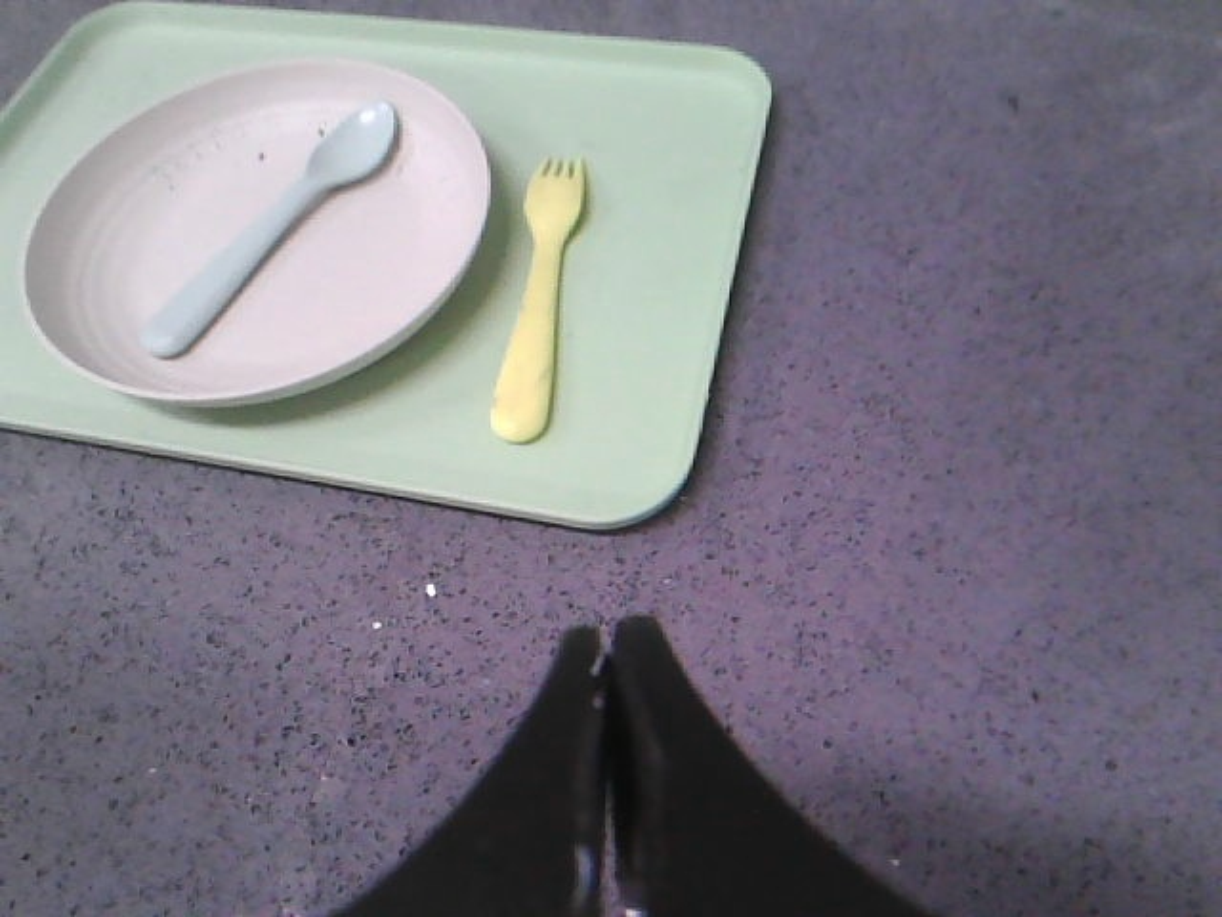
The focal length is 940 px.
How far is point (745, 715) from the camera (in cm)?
30.1
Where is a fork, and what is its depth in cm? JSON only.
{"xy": [558, 182], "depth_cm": 42.7}
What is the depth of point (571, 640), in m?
0.106
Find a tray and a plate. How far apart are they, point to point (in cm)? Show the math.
Tray: pixel (663, 119), depth ≈ 46.0 cm
Plate: pixel (172, 186), depth ≈ 44.9 cm
Offset in the image plane ≈ 23.6 cm
Depth offset = 46.0 - 44.9 = 1.1 cm
Distance = sqrt(offset in the image plane^2 + depth offset^2) = sqrt(23.6^2 + 1.1^2) = 23.6 cm
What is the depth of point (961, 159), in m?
0.435
